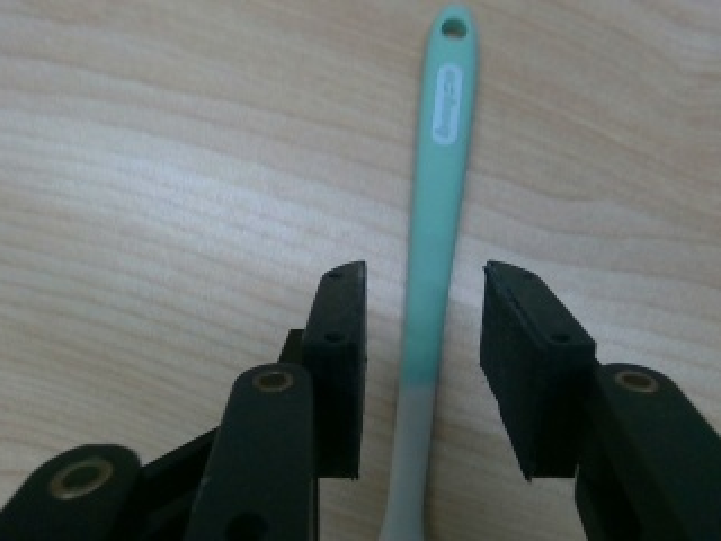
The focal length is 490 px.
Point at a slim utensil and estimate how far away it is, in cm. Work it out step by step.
Pixel: (438, 215)
Opposite edges: (405, 271), (448, 275)
Apparent span = √((448 - 405)² + (275 - 271)²) = 43 px
Physical span ≈ 1.1 cm
Depth = focal length × physical span / apparent span = 490 × 1.1 / 43 = 12.5 cm
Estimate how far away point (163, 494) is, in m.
0.063
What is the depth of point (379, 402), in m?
0.130
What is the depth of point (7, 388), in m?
0.130
